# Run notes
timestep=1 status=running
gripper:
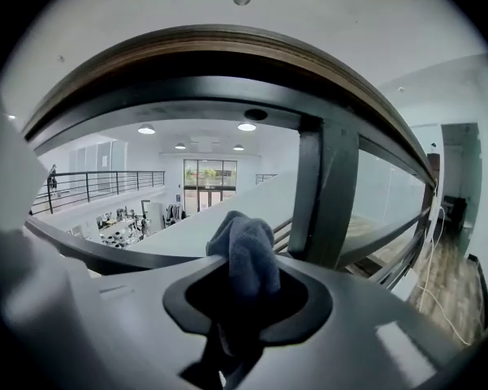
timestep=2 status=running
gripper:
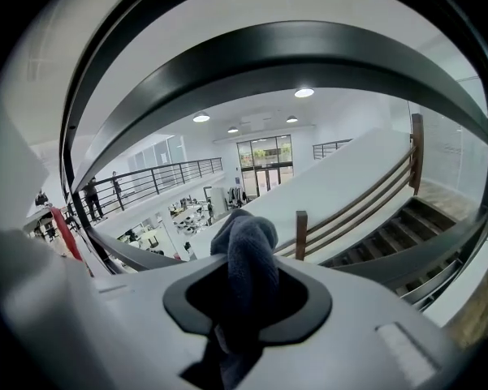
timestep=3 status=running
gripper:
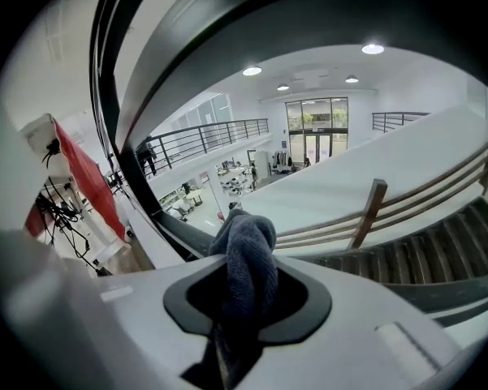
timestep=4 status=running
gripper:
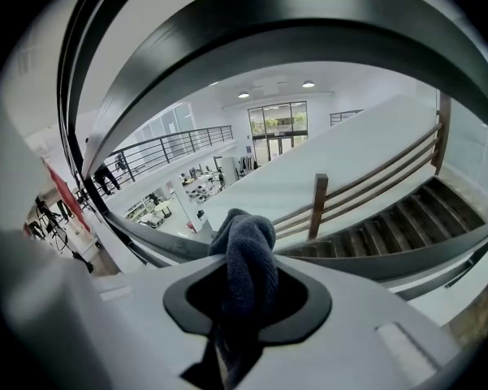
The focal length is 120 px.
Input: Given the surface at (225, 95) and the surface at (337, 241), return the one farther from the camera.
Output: the surface at (225, 95)
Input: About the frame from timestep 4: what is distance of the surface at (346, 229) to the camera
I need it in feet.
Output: 4.9 feet
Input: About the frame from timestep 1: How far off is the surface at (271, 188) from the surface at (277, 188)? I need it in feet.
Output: 0.3 feet
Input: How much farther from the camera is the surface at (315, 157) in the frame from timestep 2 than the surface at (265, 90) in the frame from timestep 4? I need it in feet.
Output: 6.7 feet
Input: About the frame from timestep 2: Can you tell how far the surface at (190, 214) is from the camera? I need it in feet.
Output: 16.6 feet
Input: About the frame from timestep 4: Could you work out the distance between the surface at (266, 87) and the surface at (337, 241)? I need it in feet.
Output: 19.4 feet
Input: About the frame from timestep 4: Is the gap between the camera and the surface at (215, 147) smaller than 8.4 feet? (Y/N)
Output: N
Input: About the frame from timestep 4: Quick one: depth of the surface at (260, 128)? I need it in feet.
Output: 22.8 feet
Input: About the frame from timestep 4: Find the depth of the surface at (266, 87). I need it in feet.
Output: 13.6 feet
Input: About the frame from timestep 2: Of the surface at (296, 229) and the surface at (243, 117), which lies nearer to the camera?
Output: the surface at (296, 229)
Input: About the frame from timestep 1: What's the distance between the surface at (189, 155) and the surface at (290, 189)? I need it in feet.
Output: 23.7 feet
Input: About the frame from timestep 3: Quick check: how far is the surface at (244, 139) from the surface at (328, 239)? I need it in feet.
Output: 15.8 feet
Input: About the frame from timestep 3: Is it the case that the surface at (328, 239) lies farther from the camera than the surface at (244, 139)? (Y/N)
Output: N
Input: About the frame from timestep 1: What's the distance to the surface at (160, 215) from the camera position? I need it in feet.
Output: 23.9 feet
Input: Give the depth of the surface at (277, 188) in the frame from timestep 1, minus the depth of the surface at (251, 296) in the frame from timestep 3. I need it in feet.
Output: 5.2 feet
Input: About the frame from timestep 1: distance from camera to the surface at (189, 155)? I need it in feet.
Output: 23.6 feet
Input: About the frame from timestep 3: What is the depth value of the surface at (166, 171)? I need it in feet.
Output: 8.7 feet
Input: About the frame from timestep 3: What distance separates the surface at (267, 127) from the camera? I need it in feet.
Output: 23.0 feet
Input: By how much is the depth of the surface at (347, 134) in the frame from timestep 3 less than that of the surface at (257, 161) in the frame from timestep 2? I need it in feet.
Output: 9.1 feet
